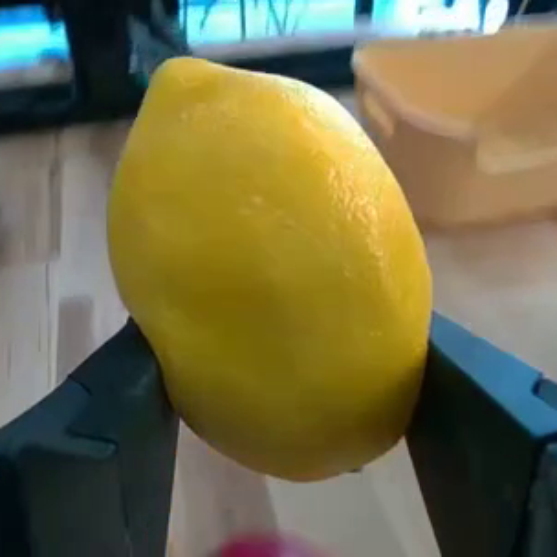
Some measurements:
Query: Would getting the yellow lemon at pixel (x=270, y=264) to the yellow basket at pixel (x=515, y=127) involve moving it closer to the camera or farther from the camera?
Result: farther
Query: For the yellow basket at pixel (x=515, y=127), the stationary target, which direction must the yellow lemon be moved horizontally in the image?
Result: right
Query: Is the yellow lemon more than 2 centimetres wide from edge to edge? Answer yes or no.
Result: yes
